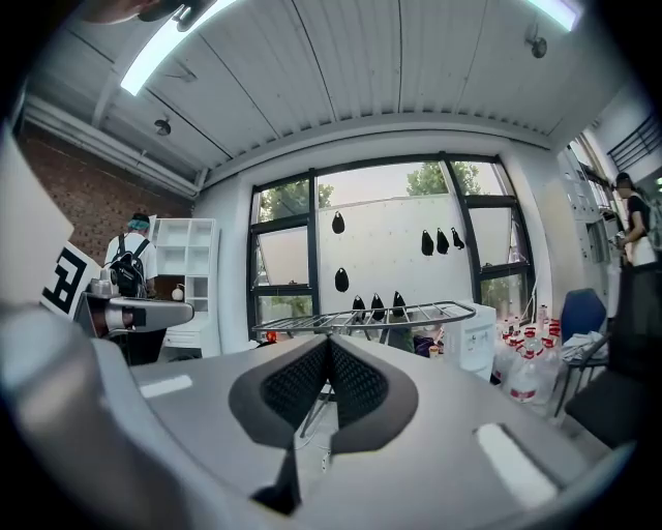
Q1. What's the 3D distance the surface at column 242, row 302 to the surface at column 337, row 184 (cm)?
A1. Estimated: 190.2 centimeters.

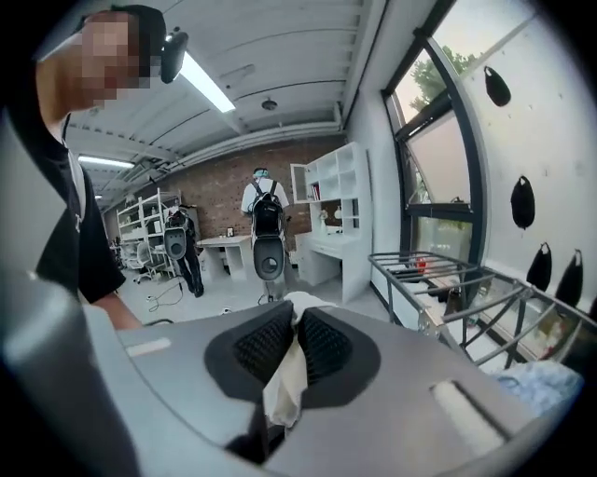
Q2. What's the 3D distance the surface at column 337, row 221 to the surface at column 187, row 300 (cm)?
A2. Estimated: 273.3 centimeters.

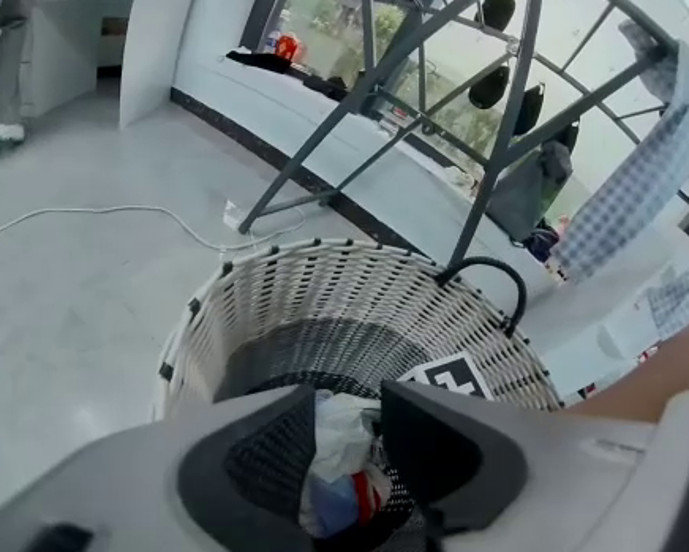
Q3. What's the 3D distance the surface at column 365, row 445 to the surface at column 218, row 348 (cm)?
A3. Estimated: 34.6 centimeters.

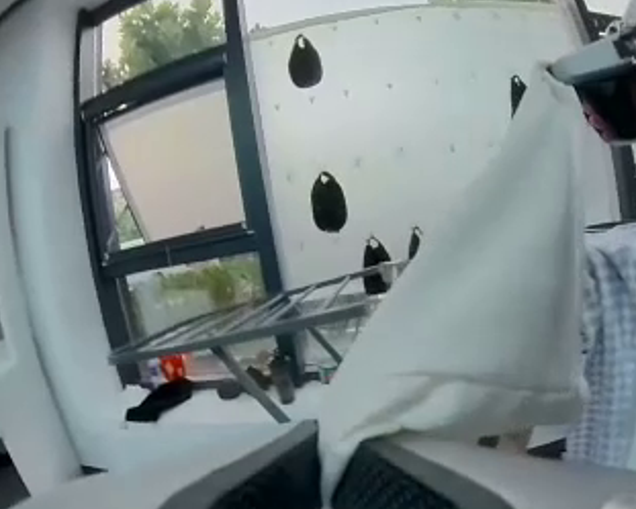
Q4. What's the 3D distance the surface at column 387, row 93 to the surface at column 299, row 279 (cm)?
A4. Estimated: 90.2 centimeters.

